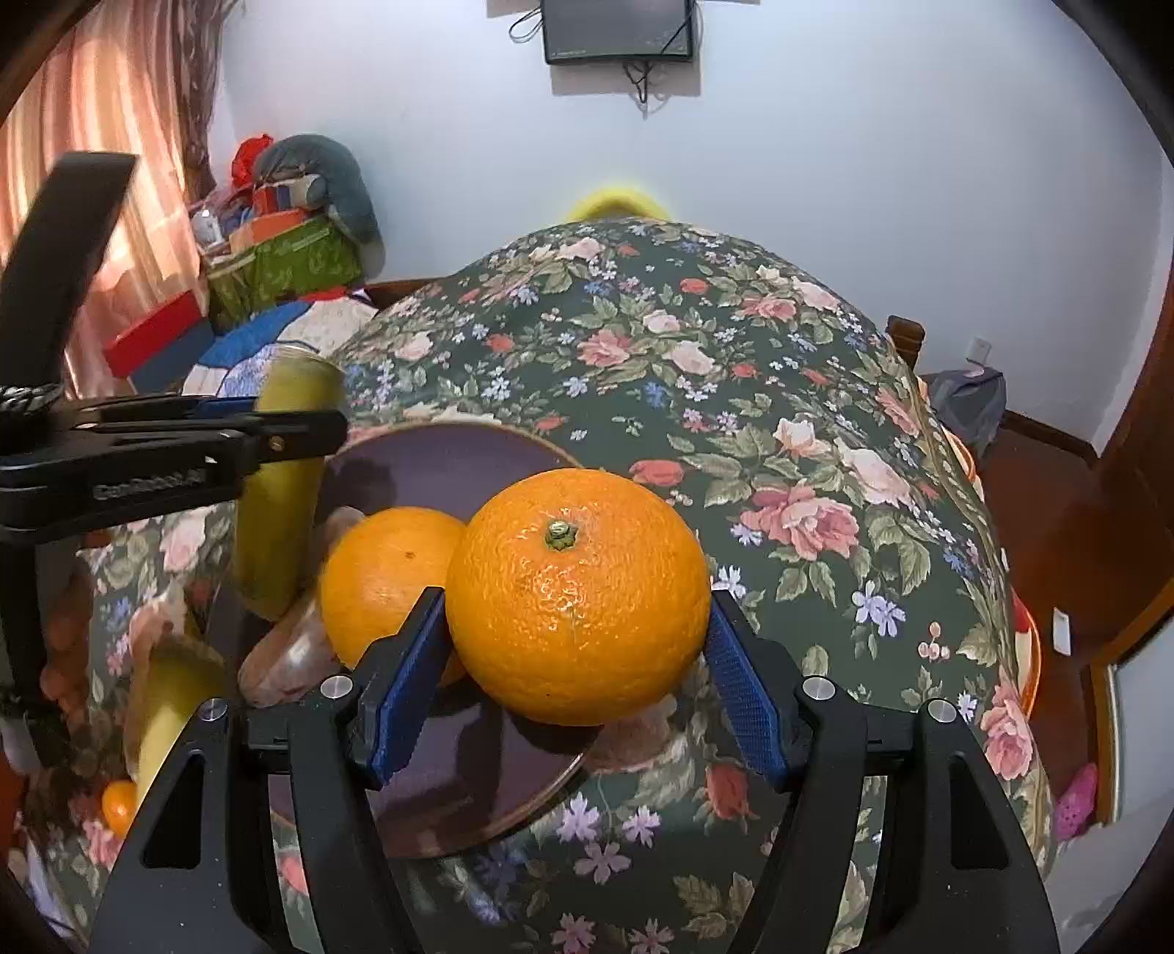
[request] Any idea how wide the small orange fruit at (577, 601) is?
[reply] approx. 2.4 inches
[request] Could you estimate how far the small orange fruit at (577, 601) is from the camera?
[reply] approx. 3.4 inches
